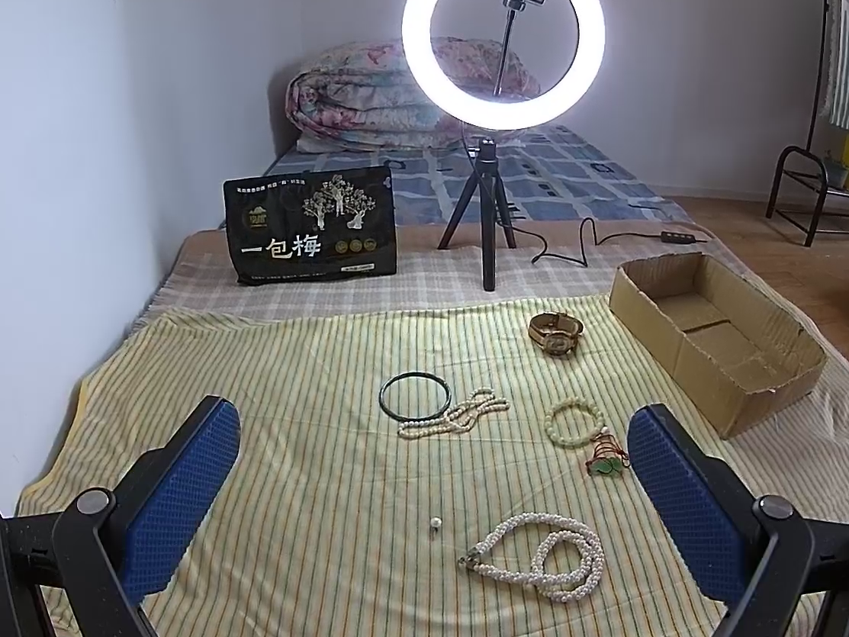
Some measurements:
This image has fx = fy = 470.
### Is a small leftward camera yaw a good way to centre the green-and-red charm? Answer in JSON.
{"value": "no"}

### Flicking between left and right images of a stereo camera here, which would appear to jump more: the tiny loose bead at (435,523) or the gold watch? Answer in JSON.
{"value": "the tiny loose bead"}

